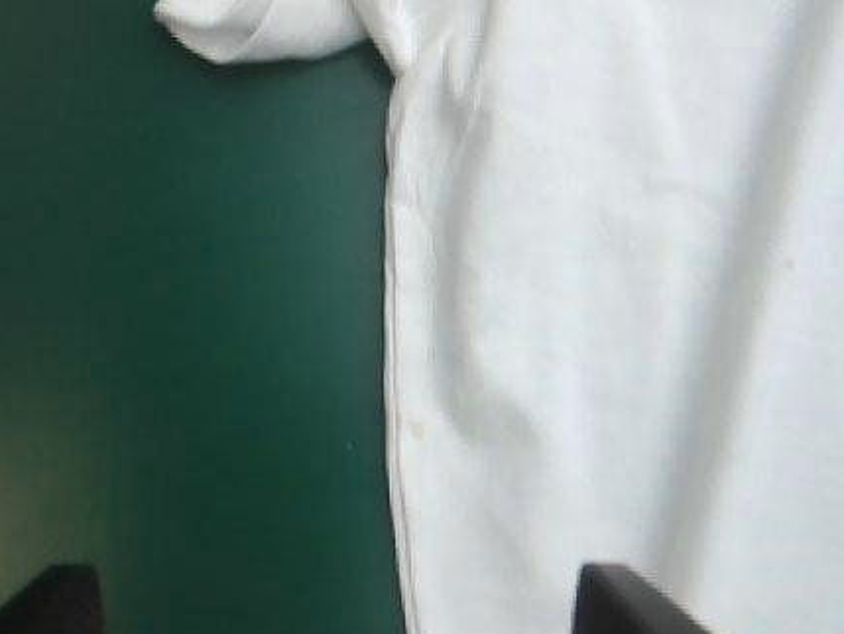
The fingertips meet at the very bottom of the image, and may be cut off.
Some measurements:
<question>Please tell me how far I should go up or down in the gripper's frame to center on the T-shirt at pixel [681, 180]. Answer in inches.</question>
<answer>The TCP, moving up or down in the gripper frame to center on the T-shirt at pixel [681, 180], needs to go 1.0 in up.</answer>
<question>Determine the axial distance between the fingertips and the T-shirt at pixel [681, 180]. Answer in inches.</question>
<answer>Measured along the approach axis, the fingertips are short of the T-shirt at pixel [681, 180] by 7.4 in.</answer>
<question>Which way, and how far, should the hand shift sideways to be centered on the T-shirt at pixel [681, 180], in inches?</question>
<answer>The horizontal offset in the image from the tool tip to the T-shirt at pixel [681, 180] is 4.0 in right.</answer>
